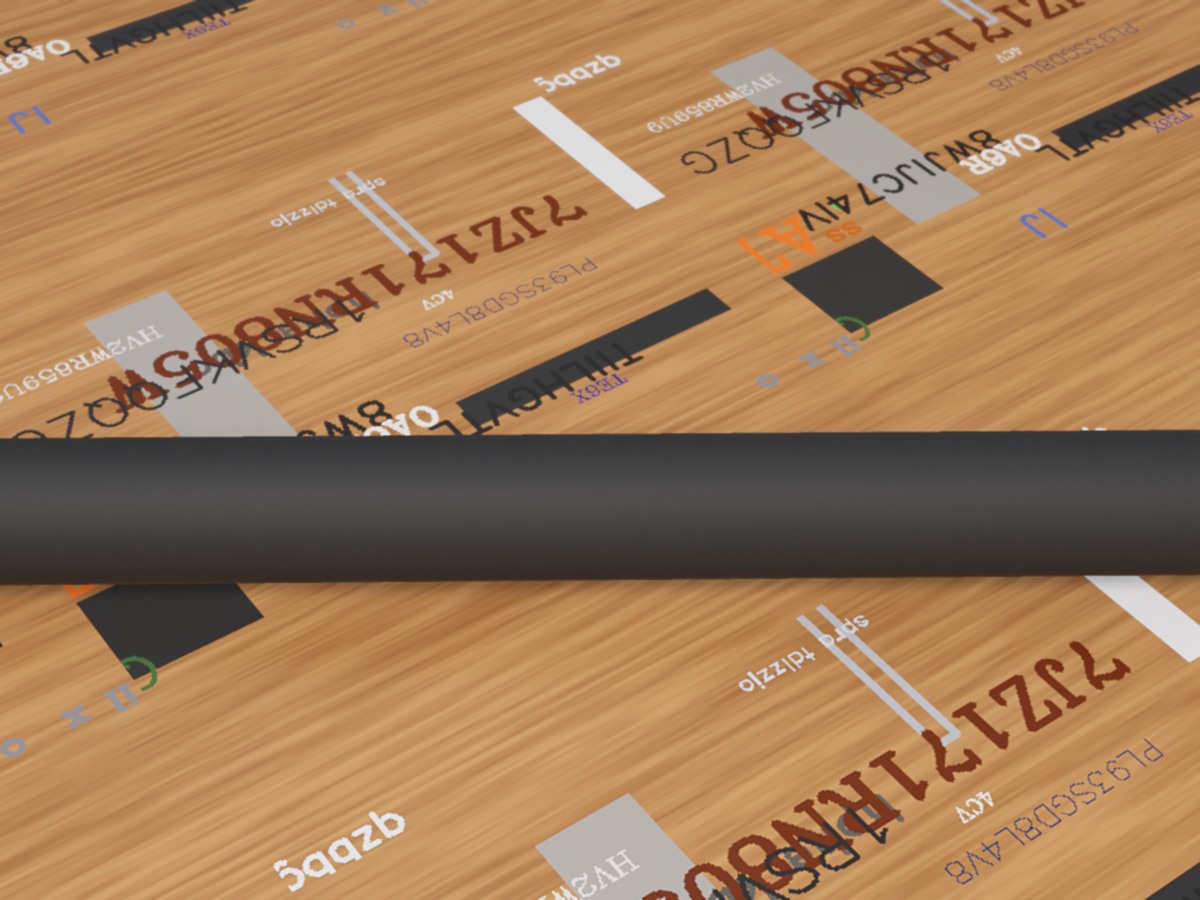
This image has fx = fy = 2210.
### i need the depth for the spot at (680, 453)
36.8 cm.

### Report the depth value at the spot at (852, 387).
41.9 cm.

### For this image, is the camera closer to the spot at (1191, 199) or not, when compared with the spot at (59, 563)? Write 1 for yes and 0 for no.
0

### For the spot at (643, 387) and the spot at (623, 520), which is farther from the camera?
The spot at (643, 387).

